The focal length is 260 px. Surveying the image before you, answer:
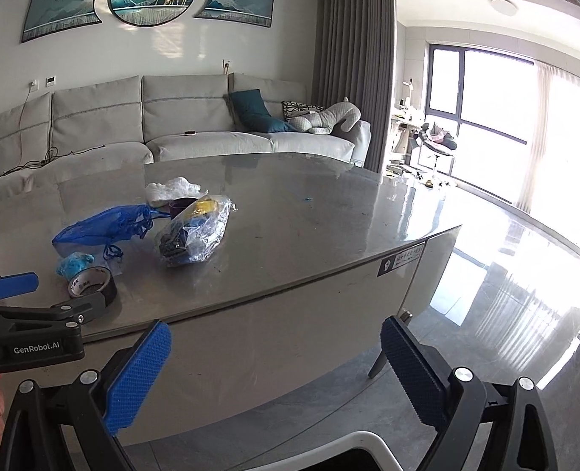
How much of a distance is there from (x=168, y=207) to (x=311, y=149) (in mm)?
1513

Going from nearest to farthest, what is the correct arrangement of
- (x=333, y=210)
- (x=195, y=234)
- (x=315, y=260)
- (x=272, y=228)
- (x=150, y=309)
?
(x=150, y=309) < (x=195, y=234) < (x=315, y=260) < (x=272, y=228) < (x=333, y=210)

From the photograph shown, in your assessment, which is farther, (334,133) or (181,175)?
(334,133)

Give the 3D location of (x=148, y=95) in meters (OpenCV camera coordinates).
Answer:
(-1.018, -1.051, 1.510)

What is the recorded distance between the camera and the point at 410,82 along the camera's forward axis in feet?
10.188

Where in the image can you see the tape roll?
[93,287]

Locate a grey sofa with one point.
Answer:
(192, 115)

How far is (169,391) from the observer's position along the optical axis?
0.213m

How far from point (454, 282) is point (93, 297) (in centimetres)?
124.4

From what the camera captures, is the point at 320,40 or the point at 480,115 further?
the point at 480,115

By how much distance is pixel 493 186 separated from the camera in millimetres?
2747

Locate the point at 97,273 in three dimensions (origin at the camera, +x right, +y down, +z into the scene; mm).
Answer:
(-179, 33, 194)

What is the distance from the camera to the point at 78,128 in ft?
3.982

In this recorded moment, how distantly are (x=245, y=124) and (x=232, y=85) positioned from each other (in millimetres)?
415

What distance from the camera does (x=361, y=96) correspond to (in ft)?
6.865

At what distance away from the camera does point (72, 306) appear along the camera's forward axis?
11.3 centimetres

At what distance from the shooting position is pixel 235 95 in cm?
184.1

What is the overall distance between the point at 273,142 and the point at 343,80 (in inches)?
50.31

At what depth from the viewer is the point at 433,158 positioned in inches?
124.68
